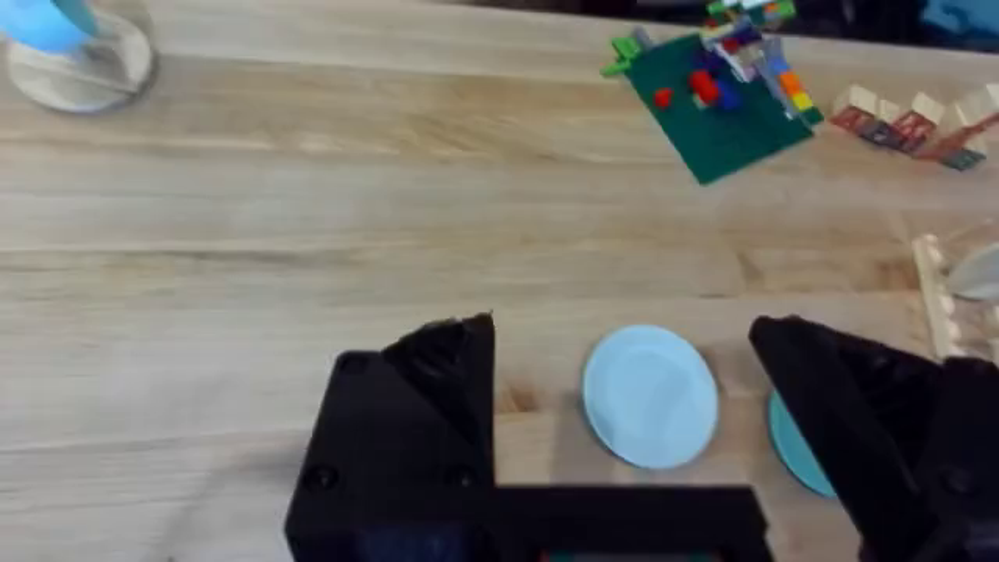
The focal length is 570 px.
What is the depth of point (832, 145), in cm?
60.6
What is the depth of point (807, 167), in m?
0.587
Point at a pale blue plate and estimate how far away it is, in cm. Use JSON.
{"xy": [650, 391], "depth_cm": 46.2}
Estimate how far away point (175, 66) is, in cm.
48.6
